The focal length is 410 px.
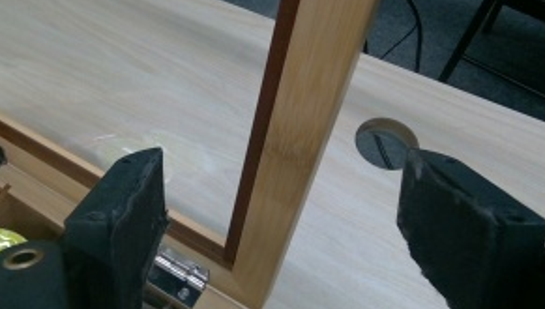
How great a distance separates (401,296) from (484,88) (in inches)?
44.45

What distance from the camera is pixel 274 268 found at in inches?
6.56

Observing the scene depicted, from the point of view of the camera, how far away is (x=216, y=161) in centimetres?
31.2

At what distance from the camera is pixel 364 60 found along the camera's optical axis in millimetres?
378

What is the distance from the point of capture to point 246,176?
0.490 feet

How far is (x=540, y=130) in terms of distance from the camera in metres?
0.344

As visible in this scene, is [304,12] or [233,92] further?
[233,92]

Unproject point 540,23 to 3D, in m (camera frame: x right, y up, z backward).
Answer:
(0.874, 0.431, -1.375)

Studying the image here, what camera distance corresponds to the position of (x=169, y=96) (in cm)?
34.4

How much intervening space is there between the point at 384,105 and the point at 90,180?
9.68 inches

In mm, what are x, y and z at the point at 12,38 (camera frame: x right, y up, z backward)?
(-251, 112, -374)

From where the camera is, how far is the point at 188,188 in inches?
11.76

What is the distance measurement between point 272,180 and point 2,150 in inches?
6.60

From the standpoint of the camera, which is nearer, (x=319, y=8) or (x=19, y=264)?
(x=19, y=264)

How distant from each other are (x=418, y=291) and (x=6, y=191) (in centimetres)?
25.3

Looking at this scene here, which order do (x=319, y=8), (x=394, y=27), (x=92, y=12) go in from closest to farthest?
(x=319, y=8) → (x=92, y=12) → (x=394, y=27)

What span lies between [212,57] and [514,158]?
0.866 feet

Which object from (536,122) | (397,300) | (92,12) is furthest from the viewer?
(92,12)

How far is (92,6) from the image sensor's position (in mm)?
403

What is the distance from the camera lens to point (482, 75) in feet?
4.089

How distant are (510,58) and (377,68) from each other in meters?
1.130

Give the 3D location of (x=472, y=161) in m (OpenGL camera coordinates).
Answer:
(0.154, -0.006, -0.324)

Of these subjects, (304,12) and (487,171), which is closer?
(304,12)
